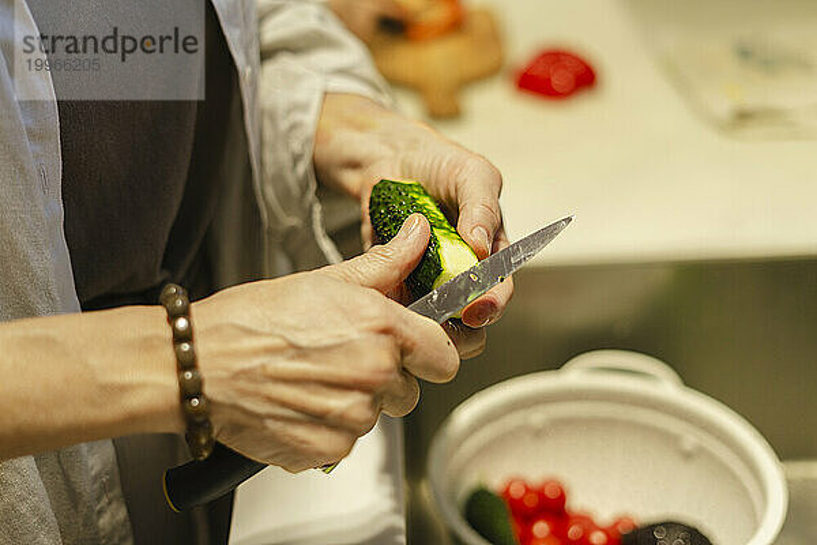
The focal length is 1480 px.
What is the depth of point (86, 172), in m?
0.699
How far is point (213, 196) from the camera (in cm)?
80.1
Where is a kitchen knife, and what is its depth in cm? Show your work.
Position in the image: (429, 305)
Edges: (172, 506), (572, 220)
Span in pixels = √((572 − 172)² + (506 − 220)²) = 492 px
Actual span ≈ 21.0 cm
Distance = focal length × actual span ÷ span in pixels = 1480 × 21.0 ÷ 492 = 63.2 cm
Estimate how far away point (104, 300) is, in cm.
74.4
